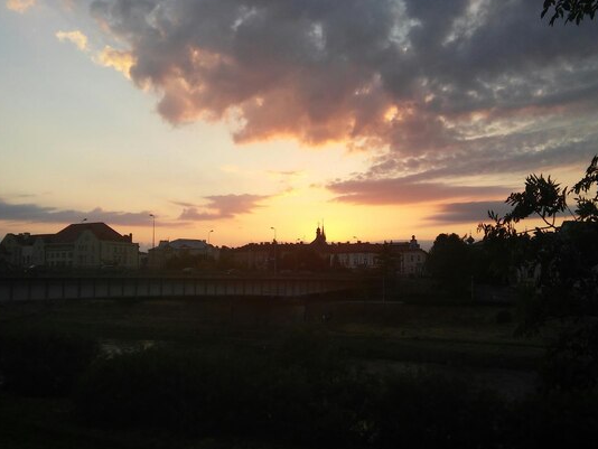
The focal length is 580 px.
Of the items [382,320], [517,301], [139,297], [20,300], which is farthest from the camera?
[382,320]

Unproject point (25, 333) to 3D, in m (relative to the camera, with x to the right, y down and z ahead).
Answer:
(-12.06, 4.78, 25.26)

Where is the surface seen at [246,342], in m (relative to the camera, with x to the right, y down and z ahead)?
(-5.24, 11.81, 58.18)

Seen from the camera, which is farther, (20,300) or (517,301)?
(20,300)

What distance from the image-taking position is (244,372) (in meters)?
18.9

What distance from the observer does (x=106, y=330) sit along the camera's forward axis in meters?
69.6

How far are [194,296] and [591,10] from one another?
6530 centimetres

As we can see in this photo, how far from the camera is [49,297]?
172 feet

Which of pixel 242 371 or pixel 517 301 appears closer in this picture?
pixel 517 301

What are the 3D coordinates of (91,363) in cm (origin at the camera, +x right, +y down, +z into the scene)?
(-825, 551, 2282)

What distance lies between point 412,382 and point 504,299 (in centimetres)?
6001

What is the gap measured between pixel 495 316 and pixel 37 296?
46422 millimetres

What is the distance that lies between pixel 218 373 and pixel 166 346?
14.6 ft

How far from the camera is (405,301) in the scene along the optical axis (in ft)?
255

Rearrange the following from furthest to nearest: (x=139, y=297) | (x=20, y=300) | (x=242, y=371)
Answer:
(x=139, y=297)
(x=20, y=300)
(x=242, y=371)

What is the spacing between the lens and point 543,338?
4864 centimetres

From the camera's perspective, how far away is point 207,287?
72822mm

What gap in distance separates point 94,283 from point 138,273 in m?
7.24

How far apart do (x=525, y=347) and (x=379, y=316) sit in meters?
26.5

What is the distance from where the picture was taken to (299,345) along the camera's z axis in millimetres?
20144

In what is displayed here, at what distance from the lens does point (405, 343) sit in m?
57.5

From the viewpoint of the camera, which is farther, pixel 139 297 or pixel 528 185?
pixel 139 297

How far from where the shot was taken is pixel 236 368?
19.0 metres
